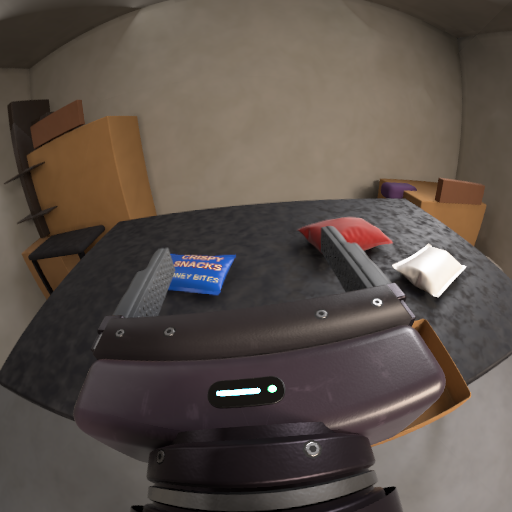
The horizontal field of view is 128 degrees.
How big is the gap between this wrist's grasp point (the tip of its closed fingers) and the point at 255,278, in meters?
0.540

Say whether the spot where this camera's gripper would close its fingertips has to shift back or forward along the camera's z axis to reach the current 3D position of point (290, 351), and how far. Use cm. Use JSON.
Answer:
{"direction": "back", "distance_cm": 10.3}

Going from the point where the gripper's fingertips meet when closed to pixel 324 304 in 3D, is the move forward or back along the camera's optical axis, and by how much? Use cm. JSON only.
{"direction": "back", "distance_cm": 9.0}

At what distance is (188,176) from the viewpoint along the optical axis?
187.1cm

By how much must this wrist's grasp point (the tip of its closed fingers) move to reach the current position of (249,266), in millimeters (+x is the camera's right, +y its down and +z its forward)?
(-14, 40, 592)

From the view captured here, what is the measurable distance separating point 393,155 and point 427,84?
0.932m

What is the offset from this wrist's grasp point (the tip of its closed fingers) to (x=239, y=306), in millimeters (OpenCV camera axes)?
(-36, 139, 436)

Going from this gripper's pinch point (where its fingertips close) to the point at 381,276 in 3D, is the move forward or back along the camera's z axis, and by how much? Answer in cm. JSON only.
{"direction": "back", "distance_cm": 6.3}

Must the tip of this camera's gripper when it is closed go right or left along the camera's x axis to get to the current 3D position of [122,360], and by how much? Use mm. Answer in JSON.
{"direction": "left", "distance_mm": 36}

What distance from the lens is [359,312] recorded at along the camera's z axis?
6.8 cm

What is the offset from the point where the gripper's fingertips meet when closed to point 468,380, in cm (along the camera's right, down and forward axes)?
(48.3, 28.4, 13.6)

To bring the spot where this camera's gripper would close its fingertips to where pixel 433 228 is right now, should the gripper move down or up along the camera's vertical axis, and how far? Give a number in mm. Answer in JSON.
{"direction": "up", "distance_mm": 132}

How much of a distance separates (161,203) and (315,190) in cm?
143.0

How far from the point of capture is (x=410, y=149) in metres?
1.757

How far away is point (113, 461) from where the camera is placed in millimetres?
657

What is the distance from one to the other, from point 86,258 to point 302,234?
1.000m

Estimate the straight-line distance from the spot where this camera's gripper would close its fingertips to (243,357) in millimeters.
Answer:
108

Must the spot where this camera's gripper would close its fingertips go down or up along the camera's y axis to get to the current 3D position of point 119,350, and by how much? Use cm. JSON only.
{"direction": "down", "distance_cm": 3.7}

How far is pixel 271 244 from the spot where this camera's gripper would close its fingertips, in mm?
710

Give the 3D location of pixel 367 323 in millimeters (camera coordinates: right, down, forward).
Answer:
(35, 21, 63)
